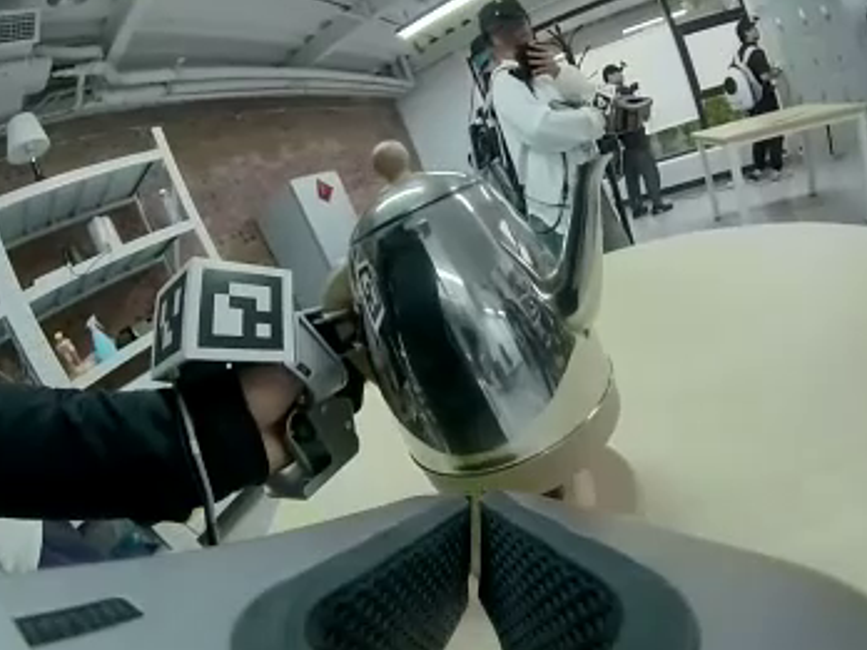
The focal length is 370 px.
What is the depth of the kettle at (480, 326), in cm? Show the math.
Physical size ≈ 13.3 cm
Endpoints: (362, 333), (591, 321)
Size in the image = √((591 − 362)² + (333 − 321)²) = 229 px
Depth = focal length × physical size ÷ size in the image = 370 × 13.3 ÷ 229 = 21.5 cm
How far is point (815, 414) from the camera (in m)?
0.253
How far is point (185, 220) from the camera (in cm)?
172.0
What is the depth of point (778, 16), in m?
2.818
